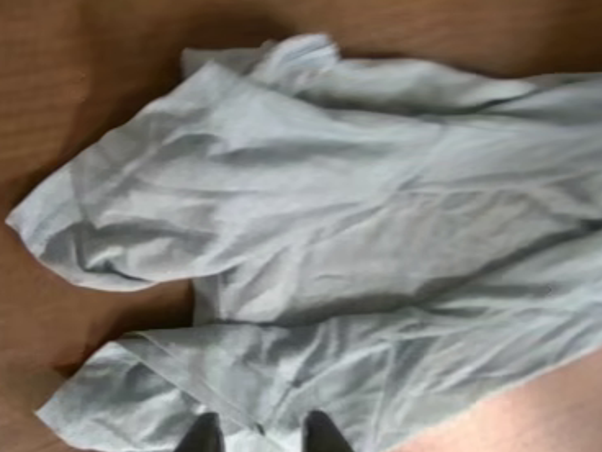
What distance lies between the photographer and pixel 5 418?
25.7 centimetres

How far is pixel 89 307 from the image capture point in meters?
0.263

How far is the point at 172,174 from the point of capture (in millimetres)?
234

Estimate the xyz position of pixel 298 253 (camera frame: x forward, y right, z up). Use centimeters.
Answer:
(29.7, -0.2, -1.5)

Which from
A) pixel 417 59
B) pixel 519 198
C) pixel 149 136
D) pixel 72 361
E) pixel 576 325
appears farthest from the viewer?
pixel 576 325

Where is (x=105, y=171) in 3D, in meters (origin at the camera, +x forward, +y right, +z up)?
(0.241, -0.090, 0.025)

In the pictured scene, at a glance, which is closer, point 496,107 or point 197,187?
point 197,187

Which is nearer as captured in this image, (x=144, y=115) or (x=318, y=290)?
(x=144, y=115)

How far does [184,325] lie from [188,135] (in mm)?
107

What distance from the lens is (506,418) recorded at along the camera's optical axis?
0.388 meters

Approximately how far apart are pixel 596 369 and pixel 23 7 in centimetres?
44.3

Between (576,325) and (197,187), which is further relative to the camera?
(576,325)

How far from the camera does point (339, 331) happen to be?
30.8 centimetres

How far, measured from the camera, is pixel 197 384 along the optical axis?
265mm

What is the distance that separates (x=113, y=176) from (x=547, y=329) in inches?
12.33

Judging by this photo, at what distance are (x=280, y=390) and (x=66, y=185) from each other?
0.152m

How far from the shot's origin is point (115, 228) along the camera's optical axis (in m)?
0.247

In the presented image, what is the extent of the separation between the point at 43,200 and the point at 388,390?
0.759 ft

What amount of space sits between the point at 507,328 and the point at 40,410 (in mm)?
296

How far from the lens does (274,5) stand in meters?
0.270

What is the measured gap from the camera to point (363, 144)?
282 mm

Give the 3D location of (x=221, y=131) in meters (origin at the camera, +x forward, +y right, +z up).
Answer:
(0.237, -0.036, 0.042)

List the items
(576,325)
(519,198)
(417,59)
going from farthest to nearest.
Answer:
(576,325), (519,198), (417,59)
